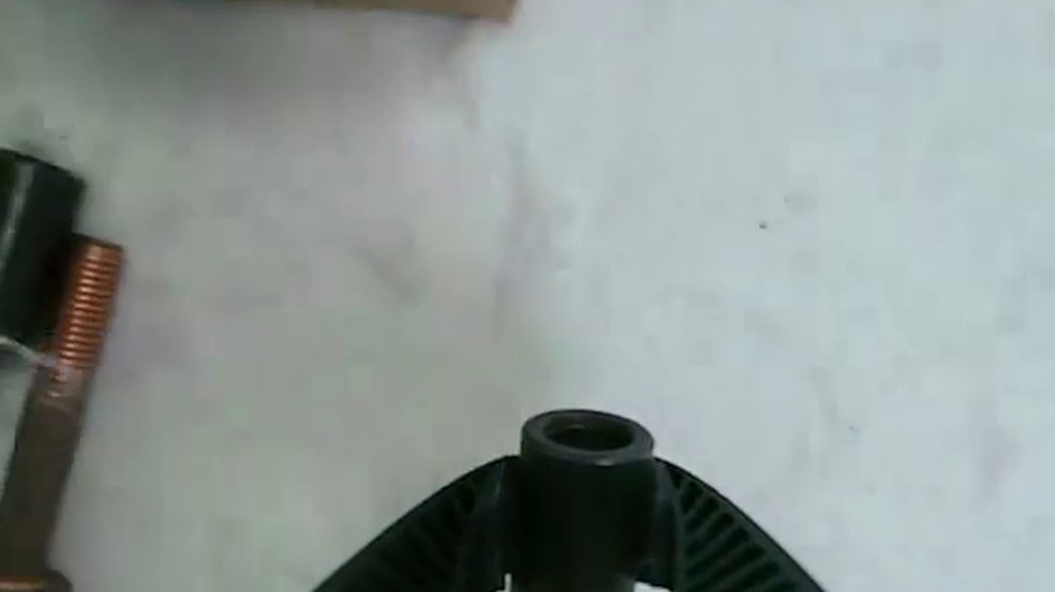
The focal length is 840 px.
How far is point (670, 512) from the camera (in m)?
0.117
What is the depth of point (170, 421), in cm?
16.1
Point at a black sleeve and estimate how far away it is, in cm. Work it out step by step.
Position in the image: (581, 544)
Opposite edges: (516, 541), (655, 551)
Size in the image = √((655 − 516)² + (551 − 541)²) = 139 px
True size ≈ 2.0 cm
Distance = focal length × true size / size in the image = 840 × 2.0 / 139 = 12.1 cm
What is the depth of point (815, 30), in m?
0.154
